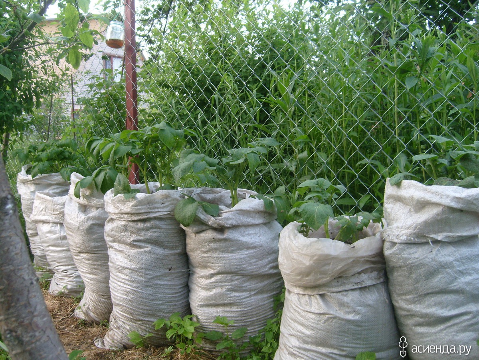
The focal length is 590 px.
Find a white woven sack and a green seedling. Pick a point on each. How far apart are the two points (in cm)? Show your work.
White woven sack: at (233, 262), depth ~ 238.7 cm
Green seedling: at (217, 174), depth ~ 256.5 cm
Difference across the image ~ 36.4 cm
Depth difference = 256.5 - 238.7 = 17.8 cm
Straight-line distance = sqrt(difference across the image**2 + depth difference**2) = sqrt(36.4**2 + 17.8**2) = 40.5 cm
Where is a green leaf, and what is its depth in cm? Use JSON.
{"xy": [315, 214], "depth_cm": 205.9}
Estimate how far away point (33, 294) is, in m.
1.411
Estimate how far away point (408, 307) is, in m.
2.060
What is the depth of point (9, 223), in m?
1.404
